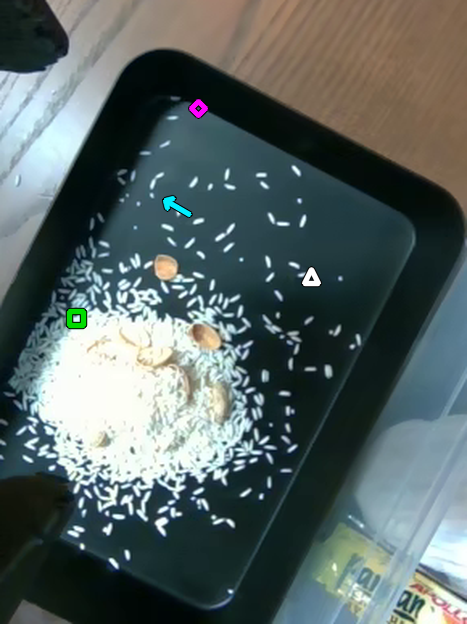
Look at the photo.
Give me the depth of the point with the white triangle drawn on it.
~29.0cm

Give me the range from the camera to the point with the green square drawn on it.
~28.8cm

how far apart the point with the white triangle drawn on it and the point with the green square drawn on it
~13.2cm

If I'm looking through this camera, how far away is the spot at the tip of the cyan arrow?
~28.4cm

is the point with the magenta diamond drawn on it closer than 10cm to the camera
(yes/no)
No

